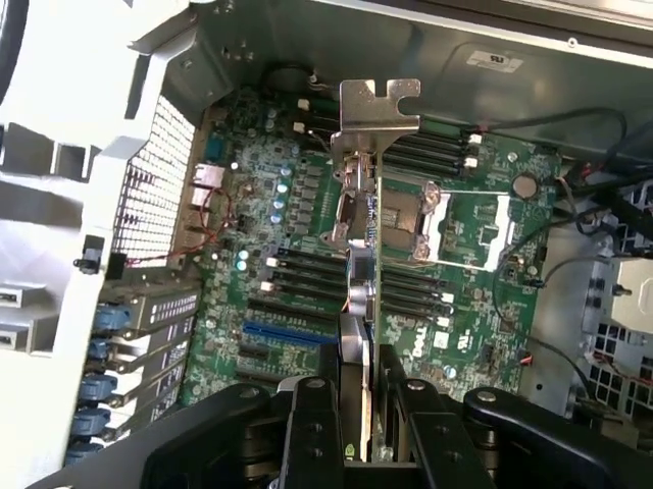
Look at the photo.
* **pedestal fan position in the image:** no pedestal fan in view
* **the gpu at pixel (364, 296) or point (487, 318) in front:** gpu at pixel (364, 296)
